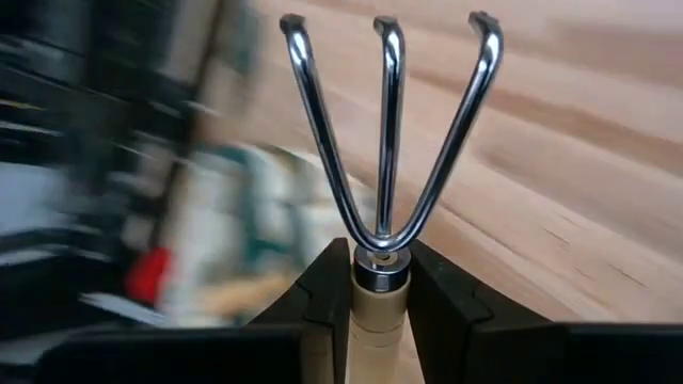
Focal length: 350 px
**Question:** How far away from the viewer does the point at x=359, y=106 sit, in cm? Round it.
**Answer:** 38 cm.

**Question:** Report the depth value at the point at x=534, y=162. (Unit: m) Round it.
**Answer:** 0.25 m.

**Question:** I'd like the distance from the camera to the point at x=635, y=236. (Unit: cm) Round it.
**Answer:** 21 cm.

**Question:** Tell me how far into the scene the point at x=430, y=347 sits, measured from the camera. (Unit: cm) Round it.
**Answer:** 8 cm.

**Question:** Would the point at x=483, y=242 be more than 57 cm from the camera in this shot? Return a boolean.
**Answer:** False

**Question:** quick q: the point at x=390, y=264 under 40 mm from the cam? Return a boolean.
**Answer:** False

